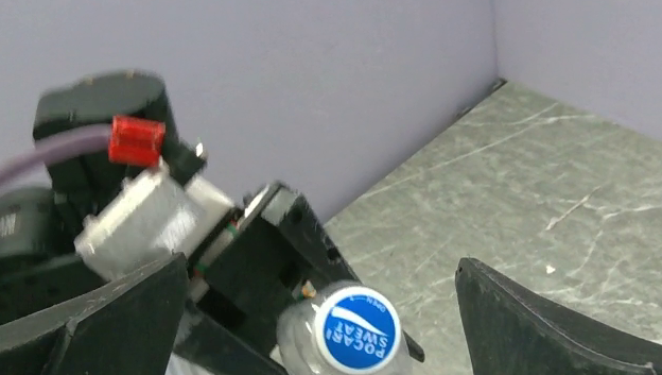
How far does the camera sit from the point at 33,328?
85 mm

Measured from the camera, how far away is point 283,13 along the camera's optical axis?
0.63m

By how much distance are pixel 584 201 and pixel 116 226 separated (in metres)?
0.66

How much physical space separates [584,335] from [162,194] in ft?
0.46

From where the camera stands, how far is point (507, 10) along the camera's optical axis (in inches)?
31.20

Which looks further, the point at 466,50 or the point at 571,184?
the point at 466,50

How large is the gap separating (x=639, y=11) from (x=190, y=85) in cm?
59.1

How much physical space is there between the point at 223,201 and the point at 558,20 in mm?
687

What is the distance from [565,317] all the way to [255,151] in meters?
0.64

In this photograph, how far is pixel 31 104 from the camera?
0.53m

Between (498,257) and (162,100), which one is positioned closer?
(162,100)

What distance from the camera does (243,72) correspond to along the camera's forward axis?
63.7 cm

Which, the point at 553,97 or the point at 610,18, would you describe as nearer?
the point at 610,18

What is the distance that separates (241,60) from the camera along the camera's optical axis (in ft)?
2.05

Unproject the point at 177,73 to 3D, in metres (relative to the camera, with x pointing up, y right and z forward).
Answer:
(0.144, -0.195, 0.593)

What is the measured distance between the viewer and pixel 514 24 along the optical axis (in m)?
0.80

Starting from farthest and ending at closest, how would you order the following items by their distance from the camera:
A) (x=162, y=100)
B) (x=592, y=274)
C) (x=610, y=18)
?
(x=610, y=18), (x=592, y=274), (x=162, y=100)

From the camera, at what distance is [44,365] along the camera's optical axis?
7.8 centimetres

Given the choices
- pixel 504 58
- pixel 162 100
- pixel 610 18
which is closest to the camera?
pixel 162 100

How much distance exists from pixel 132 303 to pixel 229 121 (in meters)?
0.57

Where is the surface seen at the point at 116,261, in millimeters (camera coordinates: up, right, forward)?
(-26, -76, 163)

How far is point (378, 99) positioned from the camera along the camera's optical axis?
776 mm

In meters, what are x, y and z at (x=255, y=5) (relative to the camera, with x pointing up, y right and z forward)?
(0.234, -0.098, 0.605)
